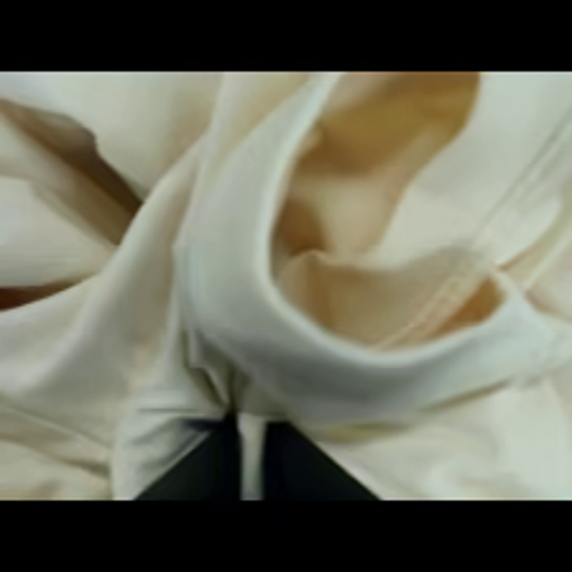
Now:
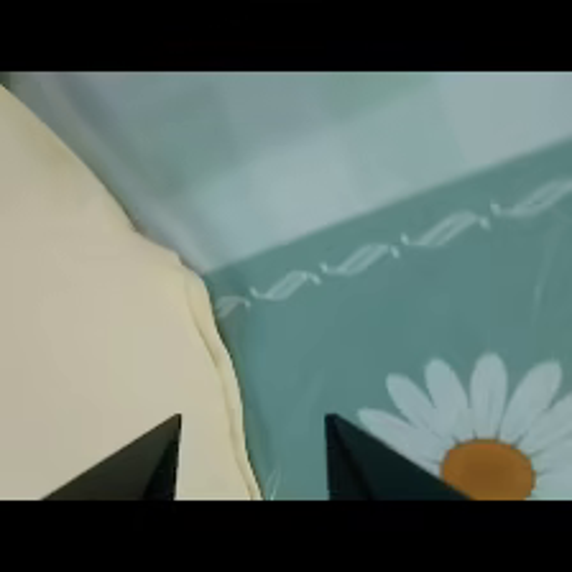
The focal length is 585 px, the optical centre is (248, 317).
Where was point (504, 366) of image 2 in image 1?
out of view
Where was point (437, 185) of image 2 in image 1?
out of view
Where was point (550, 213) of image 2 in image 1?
out of view
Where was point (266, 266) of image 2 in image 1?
out of view
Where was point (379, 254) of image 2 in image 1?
out of view
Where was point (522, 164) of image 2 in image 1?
out of view
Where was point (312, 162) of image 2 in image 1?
out of view
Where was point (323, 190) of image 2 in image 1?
out of view
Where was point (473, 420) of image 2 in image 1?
out of view
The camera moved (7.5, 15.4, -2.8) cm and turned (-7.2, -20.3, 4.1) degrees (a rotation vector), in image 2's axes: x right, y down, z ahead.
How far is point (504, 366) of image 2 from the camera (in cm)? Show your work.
Match in image 1: out of view, so can't triangulate
Estimated depth ≈ 25.3 cm
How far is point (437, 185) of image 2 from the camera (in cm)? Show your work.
Match in image 1: out of view, so can't triangulate
Estimated depth ≈ 23.8 cm
